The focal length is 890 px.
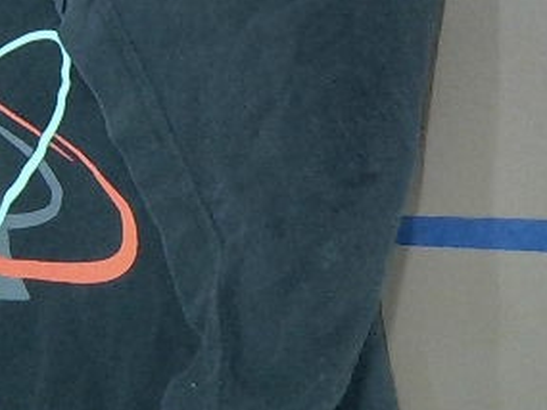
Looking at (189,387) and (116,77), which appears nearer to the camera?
(189,387)

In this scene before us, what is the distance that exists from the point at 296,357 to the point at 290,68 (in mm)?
93

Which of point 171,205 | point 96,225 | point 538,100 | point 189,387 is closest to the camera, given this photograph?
point 538,100

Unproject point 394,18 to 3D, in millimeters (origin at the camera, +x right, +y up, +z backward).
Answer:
(37, 58, -268)

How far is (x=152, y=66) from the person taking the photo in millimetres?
325

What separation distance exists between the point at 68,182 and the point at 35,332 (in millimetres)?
60

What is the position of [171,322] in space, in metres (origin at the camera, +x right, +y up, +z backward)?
(-0.035, -0.042, -0.328)

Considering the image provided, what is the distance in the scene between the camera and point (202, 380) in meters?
0.283

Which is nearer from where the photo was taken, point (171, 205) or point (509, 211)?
point (509, 211)

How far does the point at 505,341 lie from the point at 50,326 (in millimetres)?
181

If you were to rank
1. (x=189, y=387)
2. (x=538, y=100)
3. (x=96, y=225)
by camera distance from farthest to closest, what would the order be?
(x=96, y=225) → (x=189, y=387) → (x=538, y=100)

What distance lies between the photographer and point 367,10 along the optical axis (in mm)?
273

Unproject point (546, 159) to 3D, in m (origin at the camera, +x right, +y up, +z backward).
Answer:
(0.080, 0.013, -0.255)

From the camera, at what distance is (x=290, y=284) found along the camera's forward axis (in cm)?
27.5

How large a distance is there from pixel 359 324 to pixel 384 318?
2.4 cm

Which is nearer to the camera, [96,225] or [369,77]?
[369,77]

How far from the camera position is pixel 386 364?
0.284 m

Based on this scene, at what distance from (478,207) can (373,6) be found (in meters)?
0.071

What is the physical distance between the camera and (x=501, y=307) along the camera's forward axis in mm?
264

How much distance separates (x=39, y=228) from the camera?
36.1 cm

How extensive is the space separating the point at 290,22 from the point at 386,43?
0.127ft

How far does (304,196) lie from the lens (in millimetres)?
281

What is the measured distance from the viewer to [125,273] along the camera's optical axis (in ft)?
1.112
